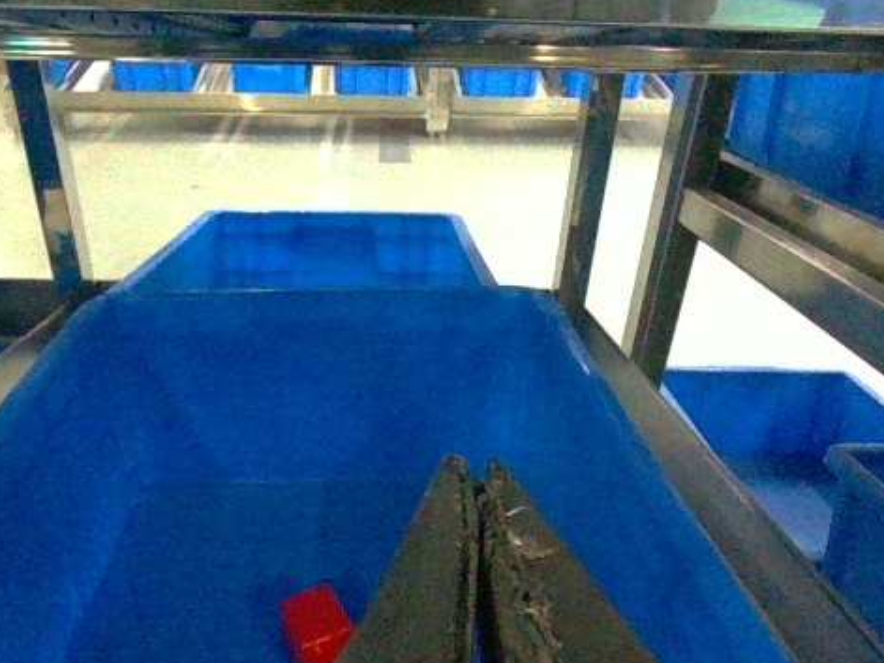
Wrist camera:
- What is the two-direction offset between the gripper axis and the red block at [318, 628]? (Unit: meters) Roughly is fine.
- left: 0.05 meters; down: 0.30 meters
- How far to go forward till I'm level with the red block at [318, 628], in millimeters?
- 206 millimeters
